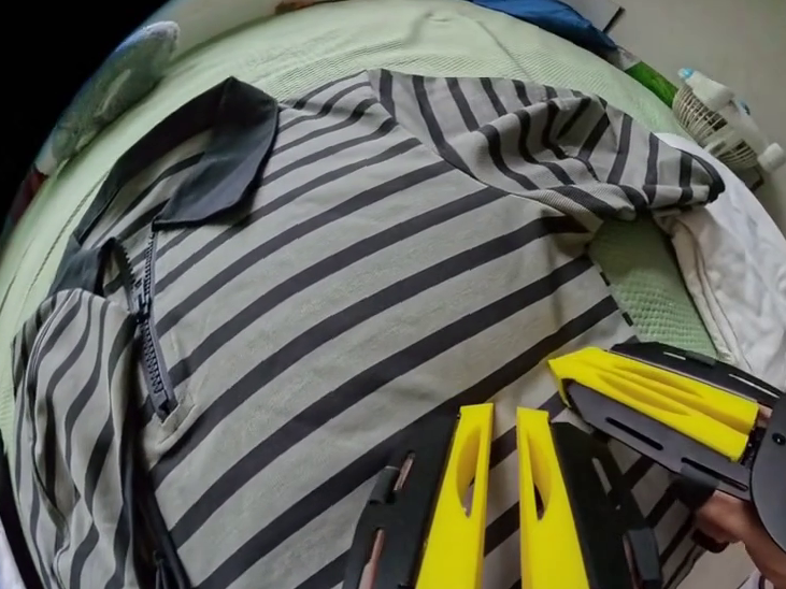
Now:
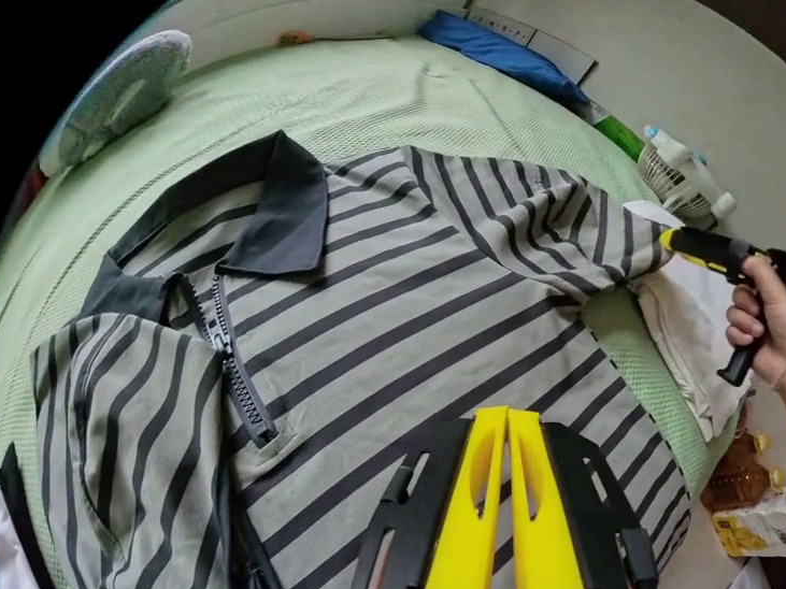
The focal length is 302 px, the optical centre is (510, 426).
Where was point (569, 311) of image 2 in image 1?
[570, 240]
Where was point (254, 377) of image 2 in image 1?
[162, 339]
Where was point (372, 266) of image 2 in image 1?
[305, 192]
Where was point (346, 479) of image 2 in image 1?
[243, 462]
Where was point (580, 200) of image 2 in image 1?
[594, 118]
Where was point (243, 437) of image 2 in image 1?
[149, 410]
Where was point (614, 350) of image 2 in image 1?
[633, 299]
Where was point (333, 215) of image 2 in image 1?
[277, 147]
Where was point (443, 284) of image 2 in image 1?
[389, 203]
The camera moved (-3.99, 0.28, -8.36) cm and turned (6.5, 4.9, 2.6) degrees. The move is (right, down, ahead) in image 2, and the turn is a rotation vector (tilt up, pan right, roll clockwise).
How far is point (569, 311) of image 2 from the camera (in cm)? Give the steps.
Same point in image 1: (570, 240)
Lens distortion: too large to triangulate
Depth ≈ 29.5 cm
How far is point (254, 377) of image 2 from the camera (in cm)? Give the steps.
Same point in image 1: (162, 339)
Lens distortion: too large to triangulate
Depth ≈ 17.6 cm
